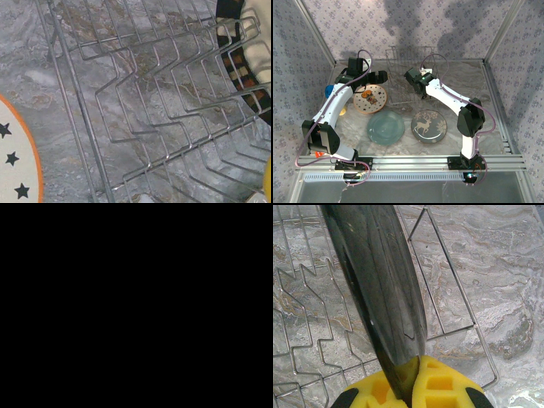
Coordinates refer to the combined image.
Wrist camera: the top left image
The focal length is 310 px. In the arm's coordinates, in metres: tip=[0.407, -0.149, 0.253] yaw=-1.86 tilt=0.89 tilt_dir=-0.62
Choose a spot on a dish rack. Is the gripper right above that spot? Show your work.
Dish rack: pixel (111, 64)
Spot straight below the gripper: (24, 175)
Error right in the picture ≈ 0.093 m
Error up in the picture ≈ 0.127 m
Picture right, in the arm's axes = (cos(yaw), sin(yaw)) = (cos(-1.86), sin(-1.86)) = (-0.285, -0.958)
Picture up, in the arm's axes = (-sin(yaw), cos(yaw)) = (0.958, -0.285)
Move = error right × picture right + error up × picture up = 0.093 × (-0.285, -0.958) + 0.127 × (0.958, -0.285) = (0.095, -0.125) m
Target = tip + move = (0.407, -0.149) + (0.095, -0.125) = (0.502, -0.274) m
Distance to move = √(0.095² + (-0.125)²) = 0.157 m
Lined up (within 0.02 m)? 0.157 ≥ 0.02, so no
